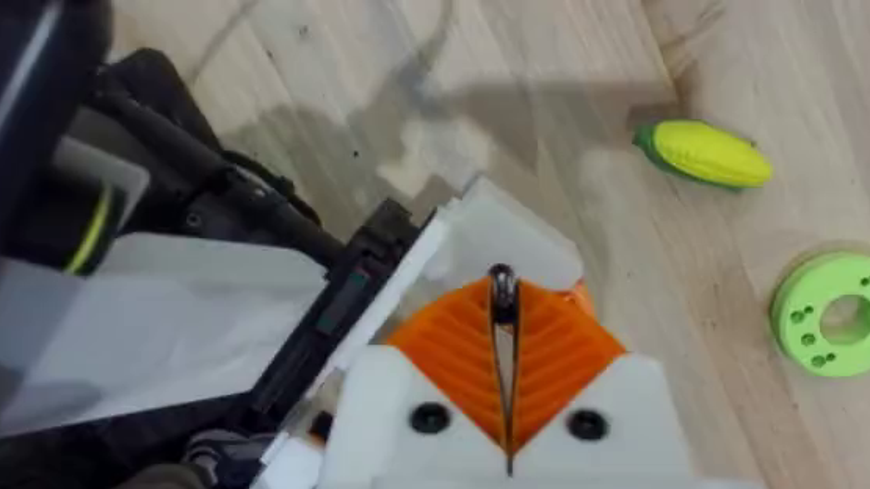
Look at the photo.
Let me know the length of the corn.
I'd guess 0.092 m.
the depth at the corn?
0.357 m.
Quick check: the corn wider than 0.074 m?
Nope.
